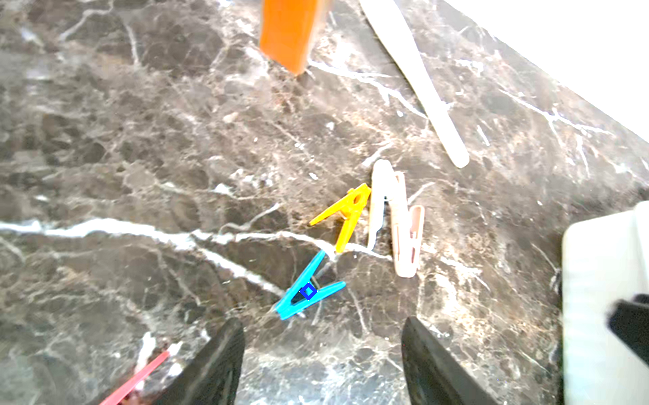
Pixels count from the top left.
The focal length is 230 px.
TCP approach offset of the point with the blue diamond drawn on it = 49 millimeters
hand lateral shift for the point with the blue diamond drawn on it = left by 9 millimeters
